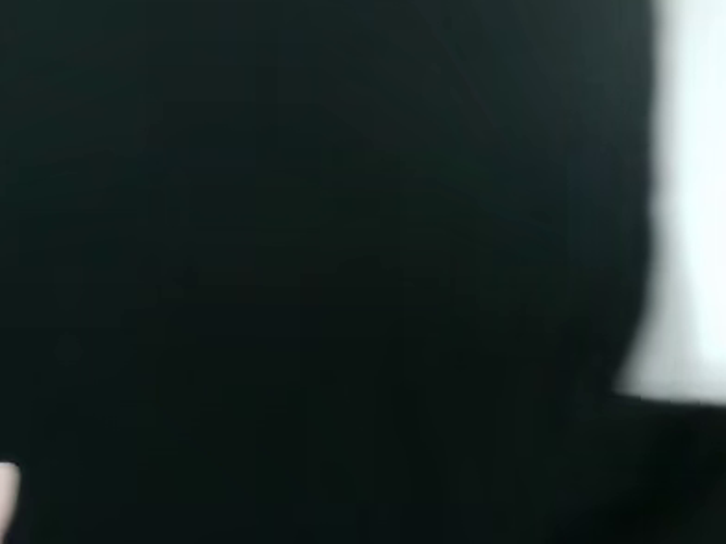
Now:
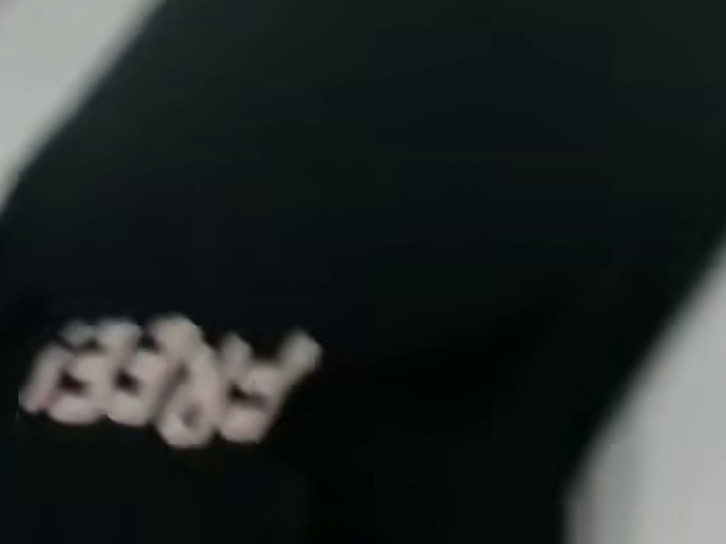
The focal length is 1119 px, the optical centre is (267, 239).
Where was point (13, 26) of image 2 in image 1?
out of view
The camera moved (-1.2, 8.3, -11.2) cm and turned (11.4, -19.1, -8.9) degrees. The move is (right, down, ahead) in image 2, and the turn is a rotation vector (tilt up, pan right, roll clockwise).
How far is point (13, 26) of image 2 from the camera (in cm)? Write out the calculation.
In image 1: out of view, so can't triangulate
Depth by eye ≈ 108.3 cm
